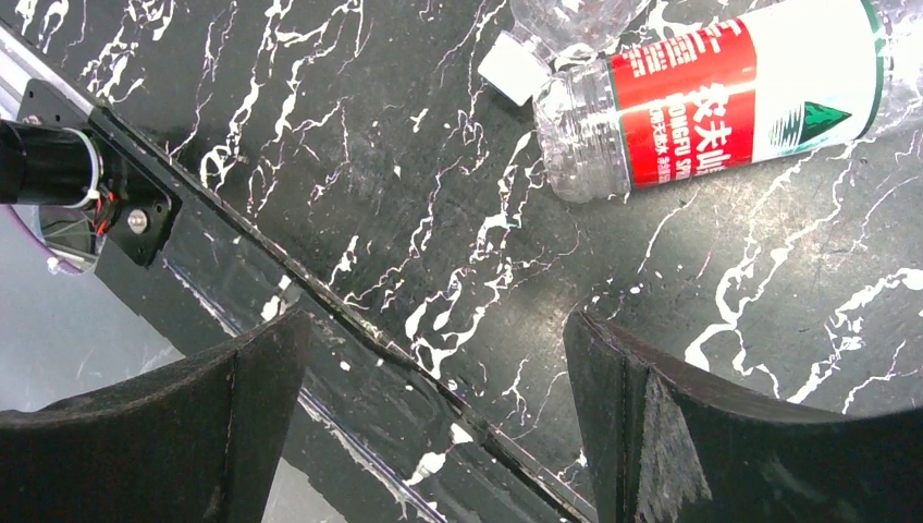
- the red-labelled bottle at x=740, y=93 lateral side: right
- distance camera to the red-labelled bottle at x=740, y=93: 18.1 cm
